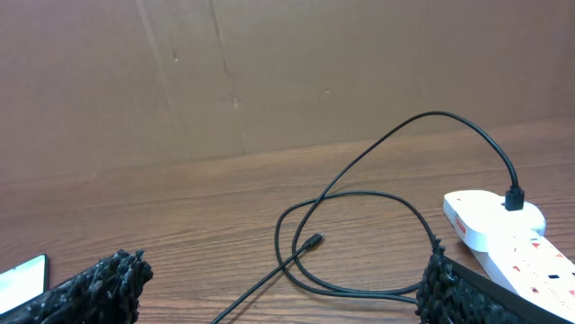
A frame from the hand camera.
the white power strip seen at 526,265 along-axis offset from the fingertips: 0.12 meters
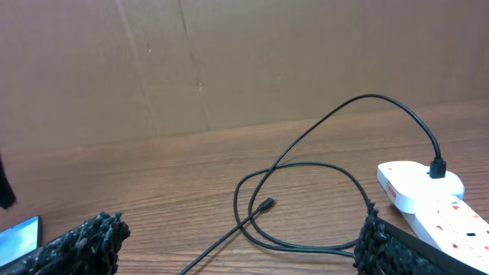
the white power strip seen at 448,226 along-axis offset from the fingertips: 0.12 meters
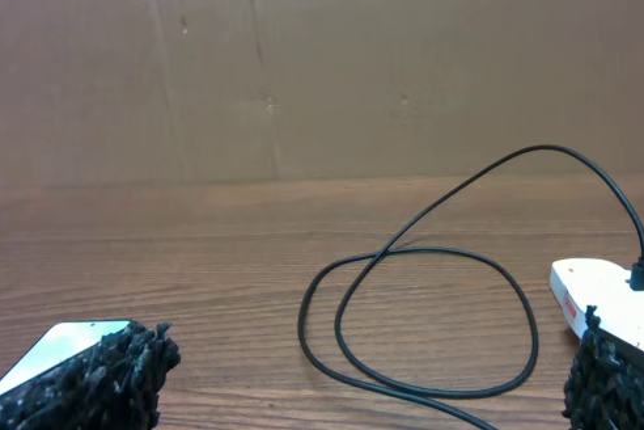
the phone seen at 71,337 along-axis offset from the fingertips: 0.20 meters
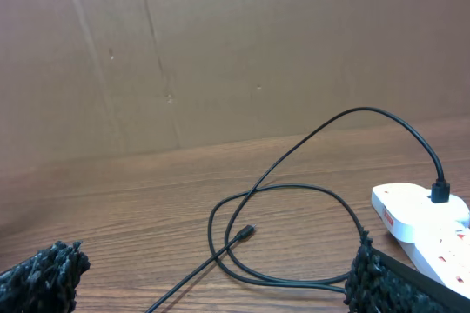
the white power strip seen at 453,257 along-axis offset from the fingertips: 0.12 meters
